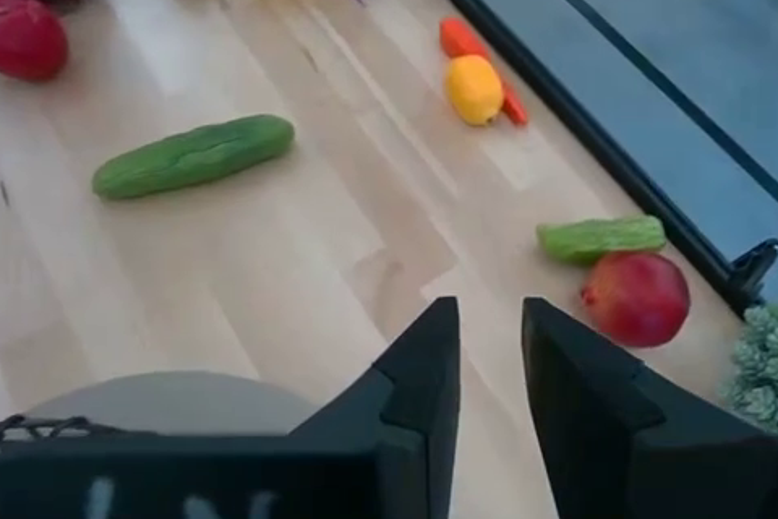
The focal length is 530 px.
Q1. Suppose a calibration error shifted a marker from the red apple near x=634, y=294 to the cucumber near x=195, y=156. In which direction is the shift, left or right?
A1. left

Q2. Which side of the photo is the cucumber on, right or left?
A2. left

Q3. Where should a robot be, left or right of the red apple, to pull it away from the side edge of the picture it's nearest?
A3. left

